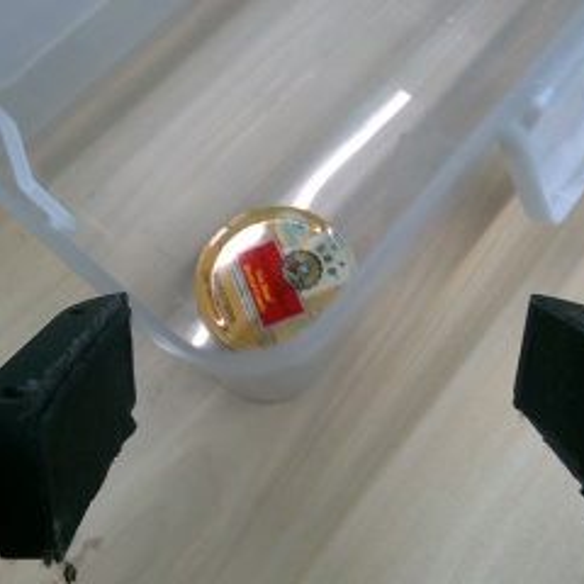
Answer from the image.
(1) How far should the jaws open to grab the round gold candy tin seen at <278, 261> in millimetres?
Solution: ~67 mm
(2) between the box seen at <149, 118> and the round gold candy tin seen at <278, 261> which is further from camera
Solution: the box
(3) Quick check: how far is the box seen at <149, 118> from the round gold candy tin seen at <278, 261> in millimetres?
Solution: ~124 mm
